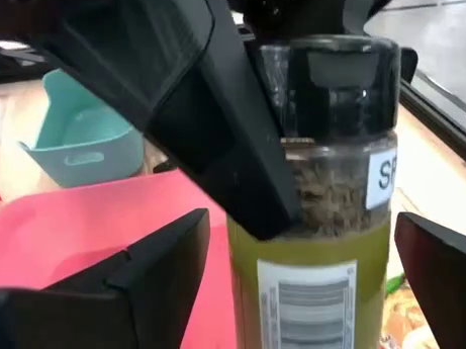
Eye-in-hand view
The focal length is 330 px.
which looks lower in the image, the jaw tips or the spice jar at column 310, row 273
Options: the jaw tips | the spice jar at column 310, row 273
the spice jar at column 310, row 273
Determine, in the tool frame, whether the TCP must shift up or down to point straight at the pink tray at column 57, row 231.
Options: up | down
down
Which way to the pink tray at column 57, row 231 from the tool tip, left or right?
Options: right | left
left
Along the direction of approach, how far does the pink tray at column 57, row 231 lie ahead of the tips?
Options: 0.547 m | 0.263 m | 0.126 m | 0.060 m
0.126 m
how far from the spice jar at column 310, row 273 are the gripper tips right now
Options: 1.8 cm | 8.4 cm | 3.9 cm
3.9 cm
